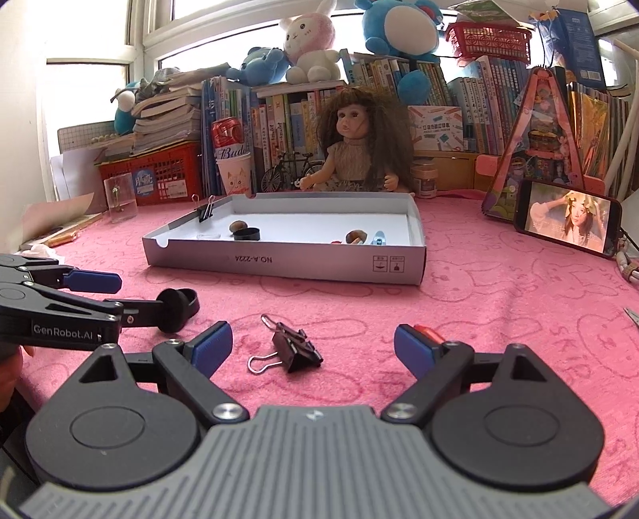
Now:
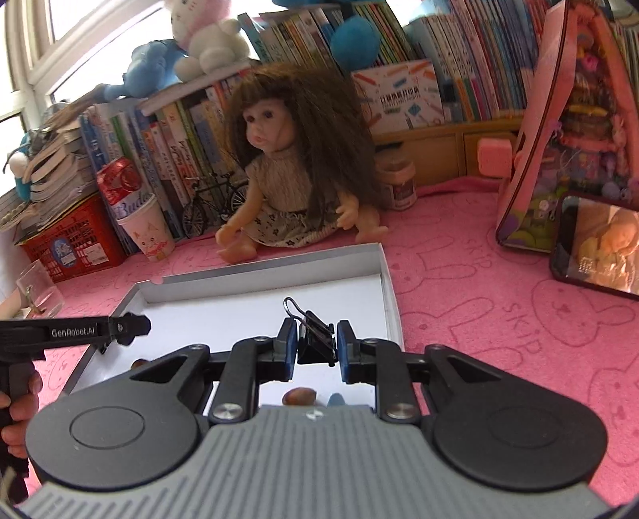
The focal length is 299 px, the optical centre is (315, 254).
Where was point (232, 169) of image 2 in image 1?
[311, 152]
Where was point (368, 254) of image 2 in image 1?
[401, 199]
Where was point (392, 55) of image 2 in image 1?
[436, 100]
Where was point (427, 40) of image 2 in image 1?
[461, 94]
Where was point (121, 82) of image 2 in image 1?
[240, 68]
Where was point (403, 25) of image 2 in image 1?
[447, 82]
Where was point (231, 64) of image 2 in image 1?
[329, 81]
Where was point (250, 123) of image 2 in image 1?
[341, 117]
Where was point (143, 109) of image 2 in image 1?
[258, 92]
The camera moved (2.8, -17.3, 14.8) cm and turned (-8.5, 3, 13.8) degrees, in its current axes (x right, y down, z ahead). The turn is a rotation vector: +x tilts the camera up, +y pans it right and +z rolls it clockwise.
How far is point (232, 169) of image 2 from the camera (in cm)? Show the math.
Match in image 1: (311, 152)
Lens distortion: small
Corrected for the turn = (311, 152) rotated by (8.5, -3, -13.8) degrees = (263, 106)
Shift in y = 106 - 169 = -63 px
Pixels from centre = 106 - 254 = -148 px
Depth = (focal length × move down - pixels from centre × move ahead) / shift = (299 × (-17.3) - (-148) × 14.8) / (-63) = (-5172.7 - (-2190.4)) / (-63) = -2982.3 / (-63) = 47.3 cm
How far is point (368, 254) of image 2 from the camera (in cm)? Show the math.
Match in image 1: (401, 199)
Lens distortion: small
Corrected for the turn = (401, 199) rotated by (8.5, -3, -13.8) degrees = (366, 135)
Shift in y = 135 - 254 = -119 px
Pixels from centre = 135 - 254 = -119 px
Depth = (focal length × move down - pixels from centre × move ahead) / shift = (299 × (-17.3) - (-119) × 14.8) / (-119) = (-5172.7 - (-1761.2)) / (-119) = -3411.5 / (-119) = 28.7 cm
